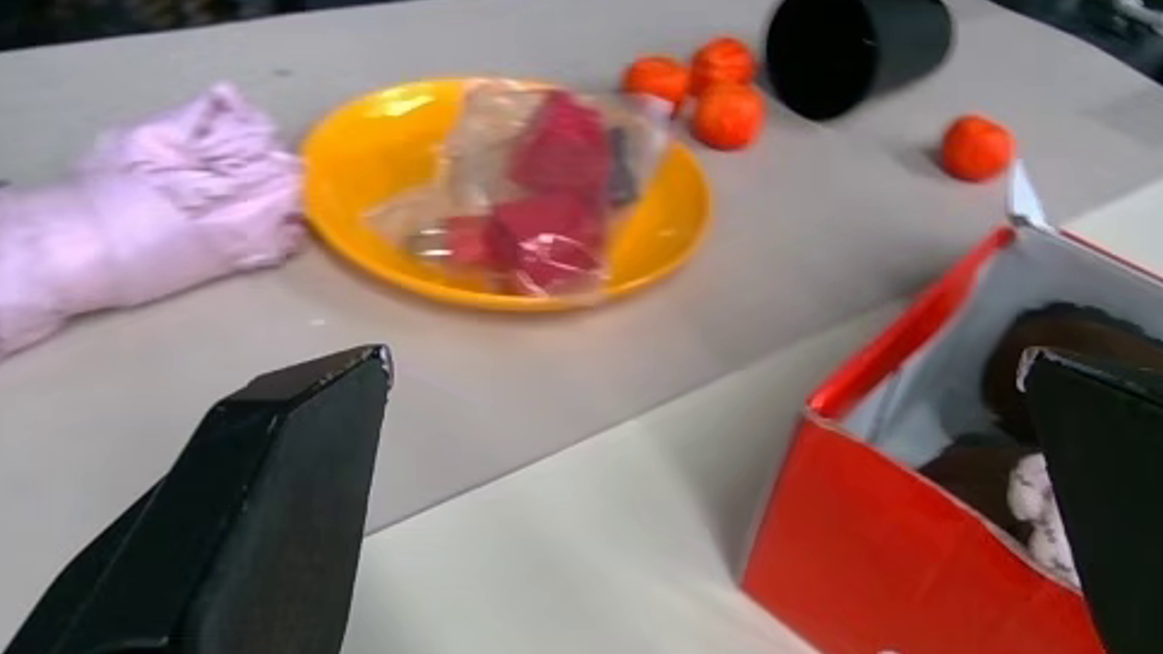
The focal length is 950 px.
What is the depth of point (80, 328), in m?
0.361
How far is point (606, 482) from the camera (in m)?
0.339
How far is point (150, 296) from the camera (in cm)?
37.0
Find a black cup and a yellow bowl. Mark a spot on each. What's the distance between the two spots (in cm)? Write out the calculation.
Black cup: pixel (842, 44), depth ~ 59.2 cm
Yellow bowl: pixel (378, 145), depth ~ 46.5 cm
Offset across the image ~ 27.2 cm
Depth offset = 59.2 - 46.5 = 12.7 cm
Total distance = sqrt(offset across the image**2 + depth offset**2) = sqrt(27.2**2 + 12.7**2) = 30.0 cm
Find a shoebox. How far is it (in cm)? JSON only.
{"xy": [945, 607], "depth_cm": 24.1}
